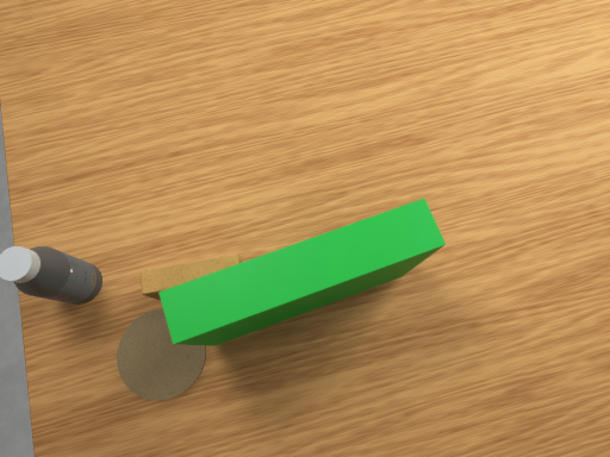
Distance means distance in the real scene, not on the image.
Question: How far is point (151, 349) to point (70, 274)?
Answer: 11.4 cm.

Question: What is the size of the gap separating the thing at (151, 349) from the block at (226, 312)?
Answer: 0.9 cm.

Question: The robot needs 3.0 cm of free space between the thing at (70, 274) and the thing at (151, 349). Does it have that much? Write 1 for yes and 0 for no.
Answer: 1

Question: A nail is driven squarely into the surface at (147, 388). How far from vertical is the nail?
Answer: 0 degrees.

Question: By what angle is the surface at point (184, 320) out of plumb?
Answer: 90 degrees.

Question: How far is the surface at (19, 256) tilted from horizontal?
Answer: 0 degrees.

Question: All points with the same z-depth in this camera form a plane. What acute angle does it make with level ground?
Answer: 15 degrees.

